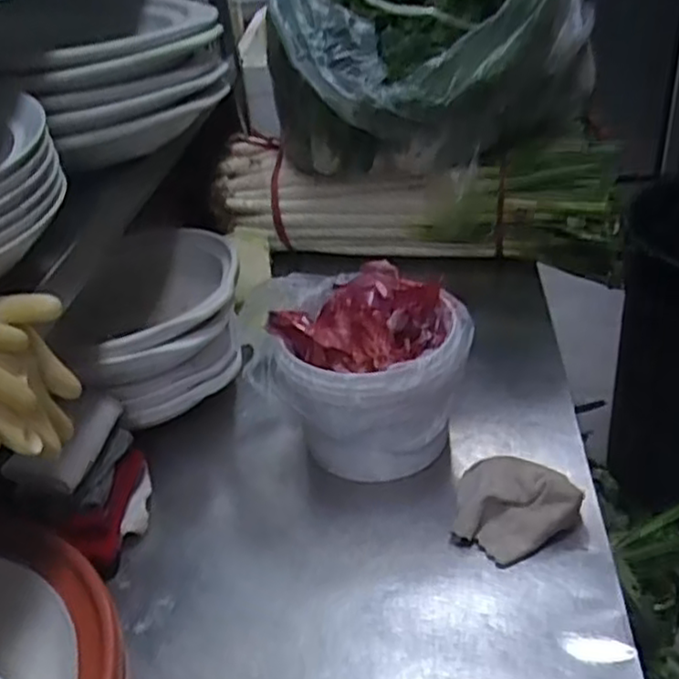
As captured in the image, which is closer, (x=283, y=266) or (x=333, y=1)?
(x=333, y=1)

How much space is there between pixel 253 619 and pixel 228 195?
709 mm

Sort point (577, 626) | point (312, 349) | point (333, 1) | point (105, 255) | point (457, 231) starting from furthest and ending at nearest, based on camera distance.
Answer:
point (457, 231), point (333, 1), point (105, 255), point (312, 349), point (577, 626)

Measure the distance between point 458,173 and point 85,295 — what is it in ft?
1.76

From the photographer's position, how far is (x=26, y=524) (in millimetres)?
655

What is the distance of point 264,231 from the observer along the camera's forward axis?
45.84 inches

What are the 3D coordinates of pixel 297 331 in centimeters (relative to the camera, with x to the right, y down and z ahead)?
(-4.5, -0.8, 76.4)

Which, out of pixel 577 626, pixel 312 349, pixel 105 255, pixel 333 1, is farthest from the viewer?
pixel 333 1

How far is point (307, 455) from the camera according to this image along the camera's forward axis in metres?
0.83

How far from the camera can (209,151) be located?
1.14 m

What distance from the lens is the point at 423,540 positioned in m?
0.74

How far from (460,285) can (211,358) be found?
0.51m

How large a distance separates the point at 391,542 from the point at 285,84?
68.8cm

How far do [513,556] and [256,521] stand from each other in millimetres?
270

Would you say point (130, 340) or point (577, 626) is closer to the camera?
point (577, 626)

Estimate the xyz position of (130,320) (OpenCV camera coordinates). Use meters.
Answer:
(-0.278, -0.025, 0.962)

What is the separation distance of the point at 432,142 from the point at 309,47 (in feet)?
0.70

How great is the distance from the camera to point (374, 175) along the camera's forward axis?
108.2 centimetres

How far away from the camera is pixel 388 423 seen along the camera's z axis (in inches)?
29.60

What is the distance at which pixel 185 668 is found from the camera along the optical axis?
0.65 meters

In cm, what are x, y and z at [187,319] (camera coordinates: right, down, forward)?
(-16.2, -2.1, 77.1)

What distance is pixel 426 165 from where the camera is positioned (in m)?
1.04

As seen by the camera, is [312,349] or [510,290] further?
[510,290]
